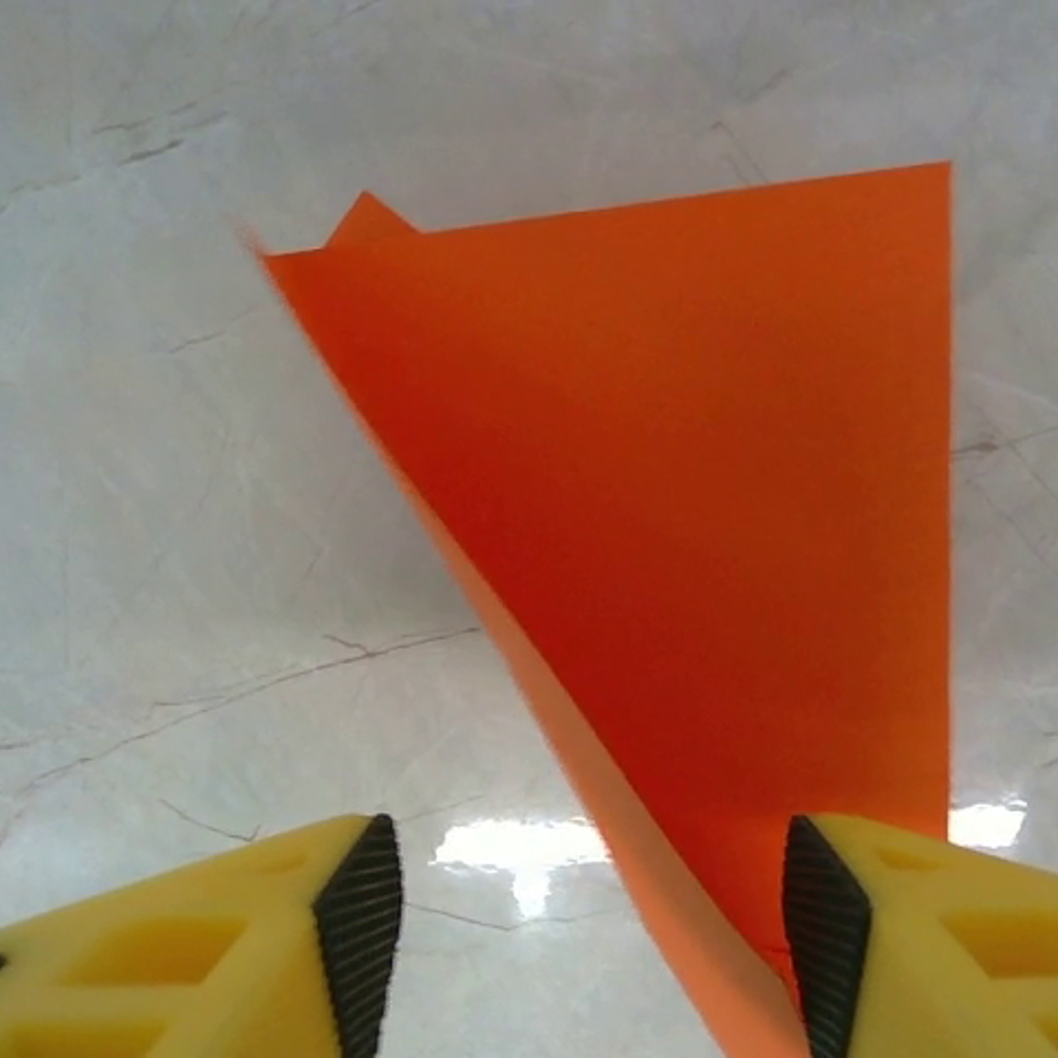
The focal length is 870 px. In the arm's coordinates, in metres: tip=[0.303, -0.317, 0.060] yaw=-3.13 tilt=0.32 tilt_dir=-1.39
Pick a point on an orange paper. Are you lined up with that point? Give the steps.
Orange paper: pixel (662, 417)
Where the gripper would land: (601, 725)
Gap right in the picture: about 0.009 m
Gap up in the picture: about 0.047 m
Picture right, in the arm's axes = (cos(yaw), sin(yaw)) = (cos(-3.13), sin(-3.13)) = (-1.000, -0.012)
Picture up, in the arm's axes = (-sin(yaw), cos(yaw)) = (0.012, -1.000)
Move = gap right * picture right + gap up * picture up = 0.009 * (-1.000, -0.012) + 0.047 * (0.012, -1.000) = (-0.008, -0.047) m
Target = tip + move = (0.303, -0.317) + (-0.008, -0.047) = (0.295, -0.364) m
Distance to move = sqrt((-0.008)^2 + (-0.047)^2) = 0.048 m
Lined up (within 0.02 m)? 0.048 >= 0.02, so no
